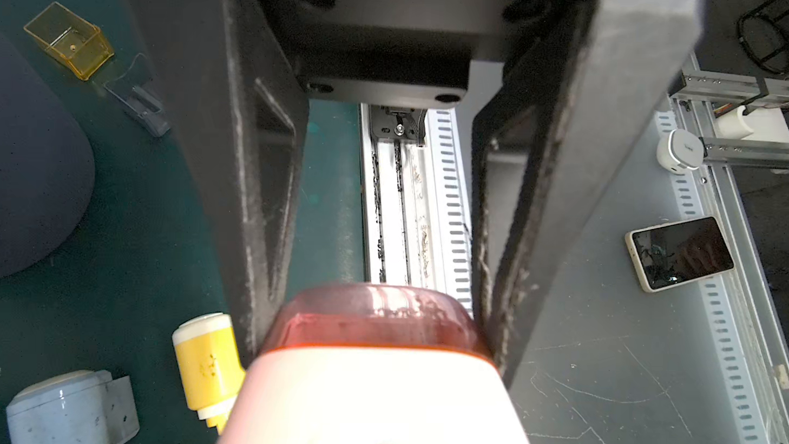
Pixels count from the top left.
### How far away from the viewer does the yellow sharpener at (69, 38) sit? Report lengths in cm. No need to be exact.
About 39 cm

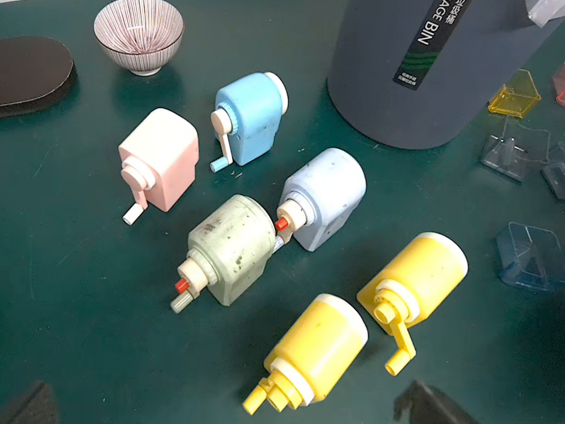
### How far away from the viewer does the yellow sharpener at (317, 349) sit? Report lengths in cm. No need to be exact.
About 26 cm

